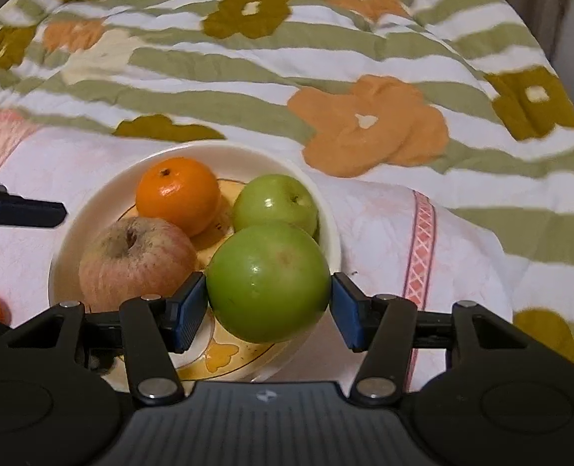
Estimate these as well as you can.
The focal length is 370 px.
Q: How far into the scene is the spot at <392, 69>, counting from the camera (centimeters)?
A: About 64.6 cm from the camera.
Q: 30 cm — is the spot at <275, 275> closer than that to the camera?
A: yes
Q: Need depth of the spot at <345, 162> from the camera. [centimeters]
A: The spot at <345, 162> sits about 55.5 cm away.
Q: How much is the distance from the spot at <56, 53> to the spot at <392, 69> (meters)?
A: About 0.932 m.
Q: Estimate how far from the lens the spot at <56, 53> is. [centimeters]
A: 84.6 cm.
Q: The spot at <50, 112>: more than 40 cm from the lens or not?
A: yes
